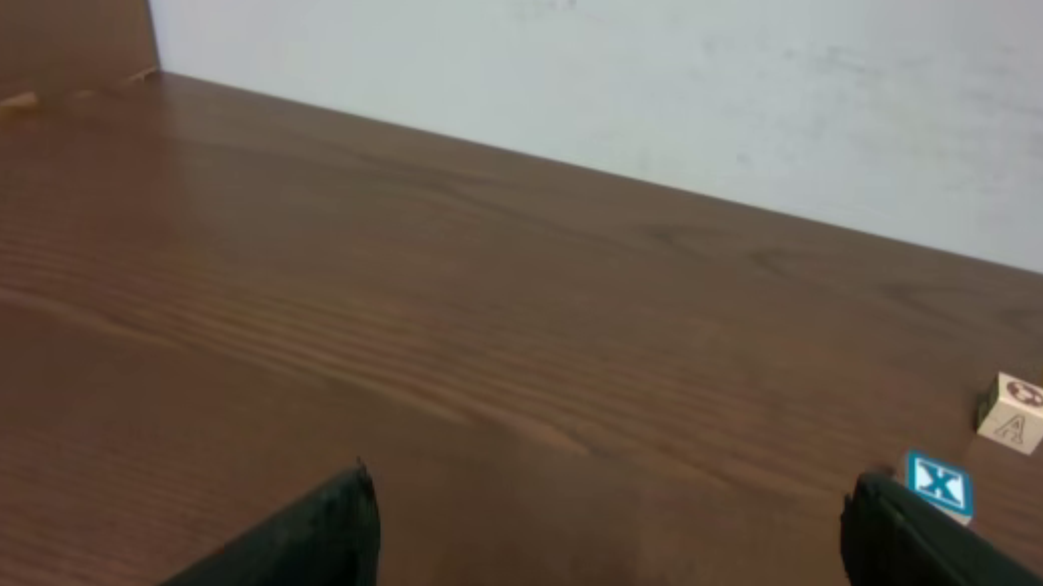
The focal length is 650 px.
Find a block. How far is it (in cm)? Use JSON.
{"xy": [1015, 407], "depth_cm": 36.6}
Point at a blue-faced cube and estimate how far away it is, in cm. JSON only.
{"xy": [931, 477], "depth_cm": 30.4}
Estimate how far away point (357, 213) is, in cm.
48.8
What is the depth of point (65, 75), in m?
0.564
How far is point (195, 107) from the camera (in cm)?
60.2
